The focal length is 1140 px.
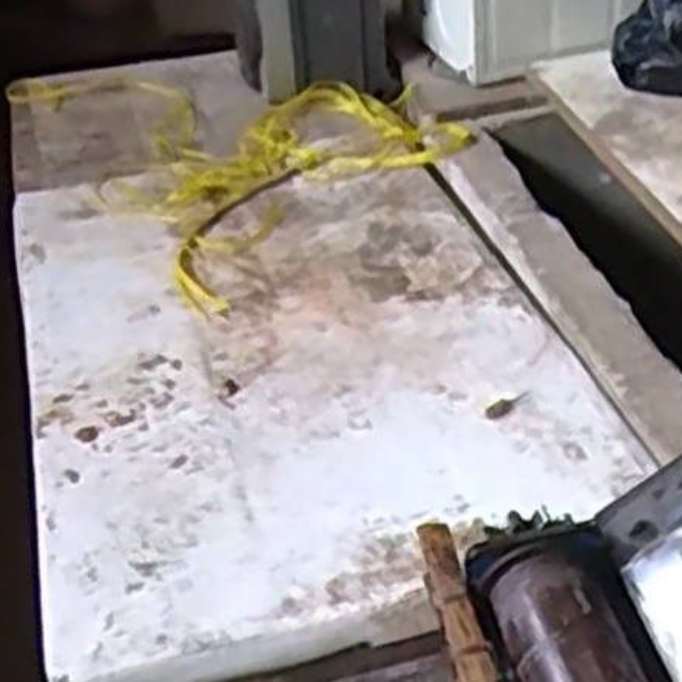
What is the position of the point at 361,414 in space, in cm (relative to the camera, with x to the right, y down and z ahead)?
(2.1, 7.2, 111.3)

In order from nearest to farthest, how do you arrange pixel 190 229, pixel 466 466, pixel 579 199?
pixel 466 466 < pixel 190 229 < pixel 579 199

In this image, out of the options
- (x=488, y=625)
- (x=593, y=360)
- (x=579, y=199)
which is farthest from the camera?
(x=579, y=199)

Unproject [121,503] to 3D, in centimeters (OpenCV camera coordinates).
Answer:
(-19.8, 14.7, 103.8)

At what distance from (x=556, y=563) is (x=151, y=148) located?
1250 millimetres

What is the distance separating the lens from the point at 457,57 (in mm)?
1699

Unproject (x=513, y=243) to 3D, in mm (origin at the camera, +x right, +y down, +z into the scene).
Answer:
(208, -118, 1365)

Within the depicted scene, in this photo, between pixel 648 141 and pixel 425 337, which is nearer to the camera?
pixel 425 337

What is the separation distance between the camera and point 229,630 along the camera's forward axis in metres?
0.896

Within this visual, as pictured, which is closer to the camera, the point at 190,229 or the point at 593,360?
the point at 593,360

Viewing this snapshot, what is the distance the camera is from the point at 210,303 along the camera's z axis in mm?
1310

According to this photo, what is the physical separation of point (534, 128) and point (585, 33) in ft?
0.535

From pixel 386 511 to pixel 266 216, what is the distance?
571 mm

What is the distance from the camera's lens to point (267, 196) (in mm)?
1496

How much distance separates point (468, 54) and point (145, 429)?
0.850 m

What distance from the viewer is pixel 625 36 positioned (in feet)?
5.149

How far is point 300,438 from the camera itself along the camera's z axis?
1.089m

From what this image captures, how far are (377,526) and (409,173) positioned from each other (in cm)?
68.1

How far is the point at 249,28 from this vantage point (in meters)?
1.745

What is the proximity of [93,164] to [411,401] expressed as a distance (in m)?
0.736

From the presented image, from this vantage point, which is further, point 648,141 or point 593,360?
point 648,141

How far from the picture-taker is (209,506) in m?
1.024

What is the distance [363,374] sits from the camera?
3.855 feet
